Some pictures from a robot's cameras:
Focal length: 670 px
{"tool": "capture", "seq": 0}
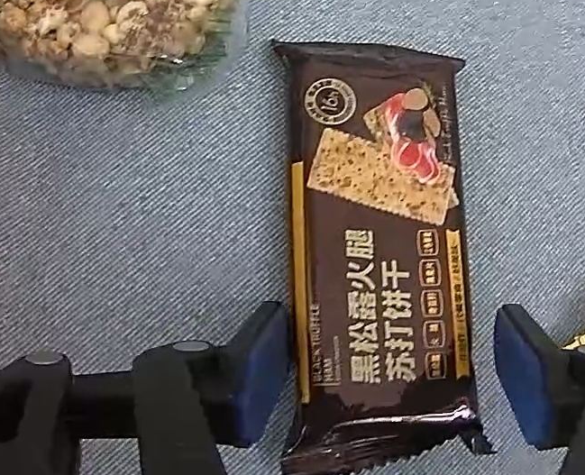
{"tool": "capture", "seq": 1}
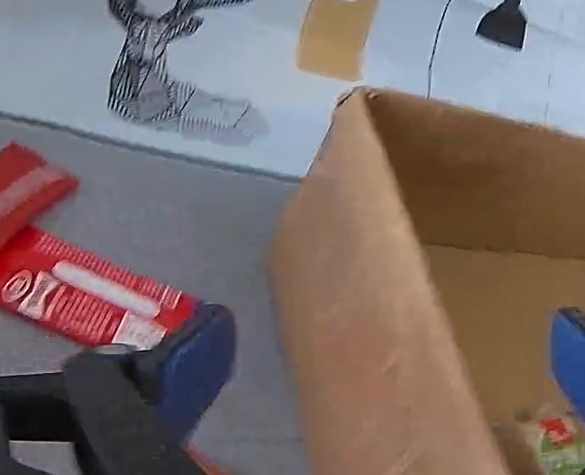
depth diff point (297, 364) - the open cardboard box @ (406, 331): 10.0cm
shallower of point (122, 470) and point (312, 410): point (122, 470)
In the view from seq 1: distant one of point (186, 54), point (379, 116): point (186, 54)
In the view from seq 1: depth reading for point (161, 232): 39.8cm
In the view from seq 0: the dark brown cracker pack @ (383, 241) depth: 16.5cm
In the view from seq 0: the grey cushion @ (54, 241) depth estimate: 17.1cm
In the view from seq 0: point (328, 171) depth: 16.8cm
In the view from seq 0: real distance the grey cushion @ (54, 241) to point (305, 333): 7.0cm
